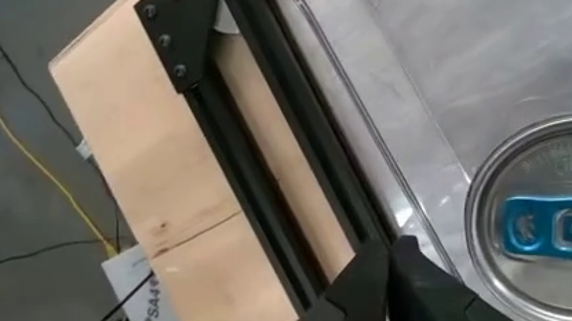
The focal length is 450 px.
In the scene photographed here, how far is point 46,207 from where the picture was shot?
186.8cm

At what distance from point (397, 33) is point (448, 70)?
35 mm

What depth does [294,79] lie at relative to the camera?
0.841ft

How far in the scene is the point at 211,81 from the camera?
0.924 feet

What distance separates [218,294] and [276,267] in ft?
0.242

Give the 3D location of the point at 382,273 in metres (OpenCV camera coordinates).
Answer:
(0.018, 0.022, 0.083)

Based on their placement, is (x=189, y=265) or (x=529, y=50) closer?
(x=529, y=50)

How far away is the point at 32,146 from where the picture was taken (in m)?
1.842

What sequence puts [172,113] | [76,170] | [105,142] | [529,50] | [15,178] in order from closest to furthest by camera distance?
[529,50] < [172,113] < [105,142] < [76,170] < [15,178]

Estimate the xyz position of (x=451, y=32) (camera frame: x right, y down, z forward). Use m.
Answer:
(0.088, -0.068, 0.231)

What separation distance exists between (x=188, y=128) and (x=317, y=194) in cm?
10.2

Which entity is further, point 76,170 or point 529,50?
point 76,170

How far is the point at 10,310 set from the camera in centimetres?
210.9

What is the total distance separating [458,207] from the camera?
24.3cm

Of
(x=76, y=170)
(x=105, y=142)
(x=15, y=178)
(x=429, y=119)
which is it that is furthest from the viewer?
(x=15, y=178)

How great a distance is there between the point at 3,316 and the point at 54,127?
0.995 m

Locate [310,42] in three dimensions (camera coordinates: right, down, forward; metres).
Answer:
(0.016, -0.070, 0.269)

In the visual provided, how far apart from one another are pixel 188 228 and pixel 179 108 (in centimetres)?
8.6

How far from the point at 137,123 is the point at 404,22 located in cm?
20.1

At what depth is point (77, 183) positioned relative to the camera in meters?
1.757

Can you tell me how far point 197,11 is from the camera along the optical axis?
26.7 centimetres

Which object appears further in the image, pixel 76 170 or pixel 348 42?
pixel 76 170

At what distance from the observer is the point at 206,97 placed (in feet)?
0.931
